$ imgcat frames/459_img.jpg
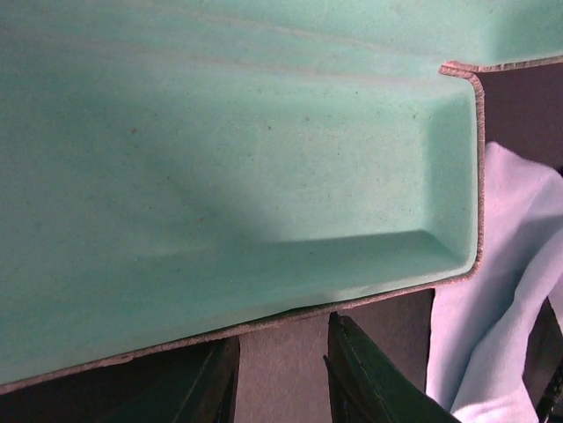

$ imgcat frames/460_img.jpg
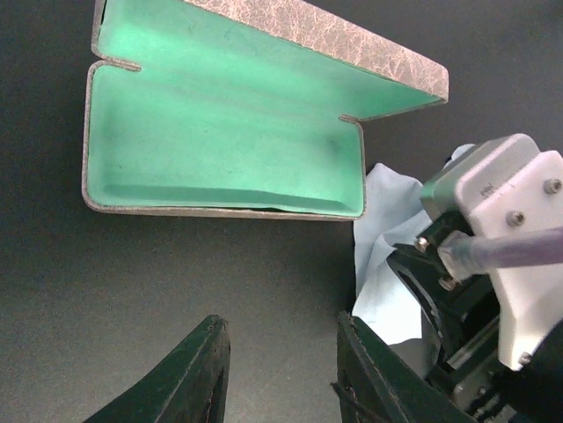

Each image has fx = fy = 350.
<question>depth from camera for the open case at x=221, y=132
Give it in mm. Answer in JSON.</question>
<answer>{"value_mm": 192}</answer>
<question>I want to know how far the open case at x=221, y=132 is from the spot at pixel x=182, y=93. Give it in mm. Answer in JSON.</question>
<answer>{"value_mm": 28}</answer>
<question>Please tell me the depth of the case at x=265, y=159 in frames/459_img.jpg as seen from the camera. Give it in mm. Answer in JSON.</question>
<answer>{"value_mm": 94}</answer>
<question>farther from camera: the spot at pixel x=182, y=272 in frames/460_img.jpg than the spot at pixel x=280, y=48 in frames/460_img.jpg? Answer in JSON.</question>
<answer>{"value": true}</answer>
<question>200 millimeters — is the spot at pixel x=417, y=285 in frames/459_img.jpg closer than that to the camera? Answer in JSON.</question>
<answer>{"value": true}</answer>
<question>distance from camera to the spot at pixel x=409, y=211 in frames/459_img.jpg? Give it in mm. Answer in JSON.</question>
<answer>{"value_mm": 120}</answer>
